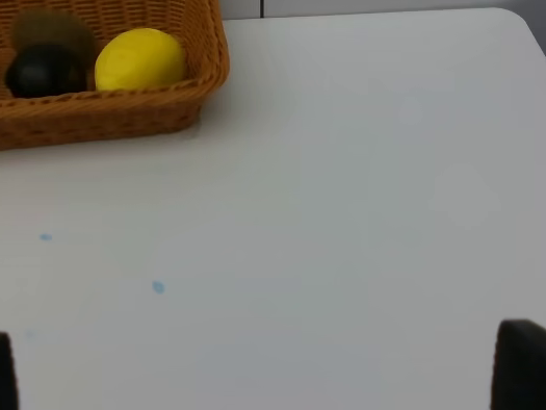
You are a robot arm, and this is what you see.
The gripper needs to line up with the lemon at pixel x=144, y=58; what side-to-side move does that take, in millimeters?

Just about 77 millimeters left.

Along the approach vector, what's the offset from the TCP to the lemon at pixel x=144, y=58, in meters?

0.423 meters from the fingertips.

